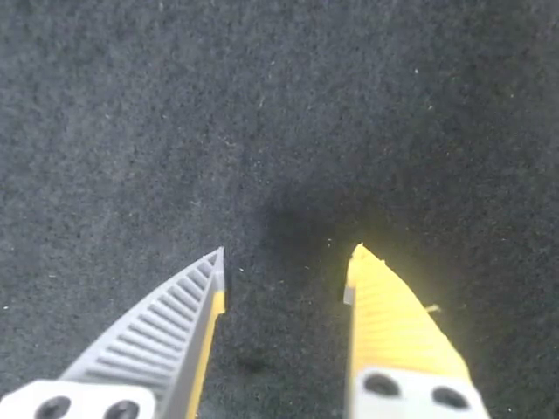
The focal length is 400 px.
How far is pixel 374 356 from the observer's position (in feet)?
0.28

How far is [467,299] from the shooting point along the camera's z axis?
0.521 feet

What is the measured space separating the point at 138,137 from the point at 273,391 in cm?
11.6

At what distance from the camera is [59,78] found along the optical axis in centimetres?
12.5

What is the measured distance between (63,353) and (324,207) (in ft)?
0.38

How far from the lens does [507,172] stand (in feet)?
0.47

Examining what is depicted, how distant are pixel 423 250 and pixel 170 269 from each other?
9.5 cm

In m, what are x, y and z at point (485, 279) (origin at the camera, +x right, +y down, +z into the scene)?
(0.085, 0.030, 0.157)

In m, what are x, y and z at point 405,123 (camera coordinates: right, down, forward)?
(0.047, -0.028, 0.137)

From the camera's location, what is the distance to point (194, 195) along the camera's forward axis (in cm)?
14.0

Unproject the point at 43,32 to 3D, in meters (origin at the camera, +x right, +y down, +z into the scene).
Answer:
(-0.069, -0.052, 0.121)

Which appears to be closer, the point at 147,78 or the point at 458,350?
the point at 147,78

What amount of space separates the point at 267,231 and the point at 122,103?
6.6 centimetres

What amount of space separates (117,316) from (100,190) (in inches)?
1.97

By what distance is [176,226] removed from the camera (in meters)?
0.14

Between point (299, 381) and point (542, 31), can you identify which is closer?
point (542, 31)

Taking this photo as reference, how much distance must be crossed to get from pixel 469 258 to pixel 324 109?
8.1cm

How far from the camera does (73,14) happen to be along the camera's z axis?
12.0 centimetres

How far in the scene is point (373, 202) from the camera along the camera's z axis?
14.5 cm

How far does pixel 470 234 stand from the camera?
0.494 feet
